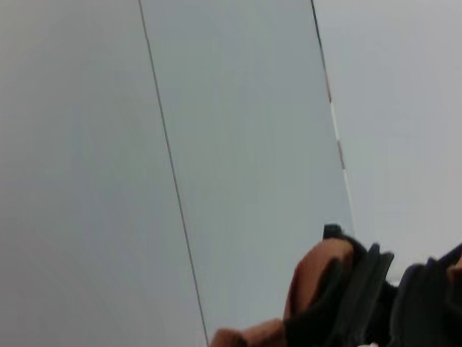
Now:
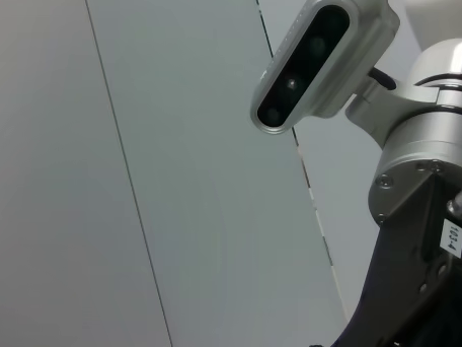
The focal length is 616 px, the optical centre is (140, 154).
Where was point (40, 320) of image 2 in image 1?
[63, 197]
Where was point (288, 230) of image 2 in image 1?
[304, 134]
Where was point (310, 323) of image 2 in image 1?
[318, 224]
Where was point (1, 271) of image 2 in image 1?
[28, 147]
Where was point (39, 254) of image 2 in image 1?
[64, 134]
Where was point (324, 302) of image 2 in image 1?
[333, 206]
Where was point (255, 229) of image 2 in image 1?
[273, 131]
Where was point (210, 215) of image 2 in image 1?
[229, 113]
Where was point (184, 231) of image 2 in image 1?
[204, 126]
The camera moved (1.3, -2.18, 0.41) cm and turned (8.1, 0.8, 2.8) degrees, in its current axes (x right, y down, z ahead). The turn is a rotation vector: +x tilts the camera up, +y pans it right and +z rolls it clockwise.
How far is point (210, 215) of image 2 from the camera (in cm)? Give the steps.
Match in image 1: (229, 113)
Lens distortion: small
With the camera's turn undone = (229, 113) rotated by (-8.1, -0.8, -2.8) degrees = (220, 196)
Parallax in y = 196 - 215 = -19 px
Pixels from centre = 196 - 154 = 42 px
Depth = (focal length * move down - pixels from centre * move ahead) / parallax = (616 * (-2.18) - 42 * 0.41) / (-19) = (-1342.88 - 17.22) / (-19) = -1360.1 / (-19) = 71.6 cm
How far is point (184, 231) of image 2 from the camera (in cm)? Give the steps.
Match in image 1: (204, 126)
Lens distortion: small
With the camera's turn undone = (204, 126) rotated by (-8.1, -0.8, -2.8) degrees = (196, 210)
Parallax in y = 210 - 231 = -21 px
Pixels from centre = 210 - 154 = 56 px
Depth = (focal length * move down - pixels from centre * move ahead) / parallax = (616 * (-2.18) - 56 * 0.41) / (-21) = (-1342.88 - 22.96) / (-21) = -1365.84 / (-21) = 65.0 cm
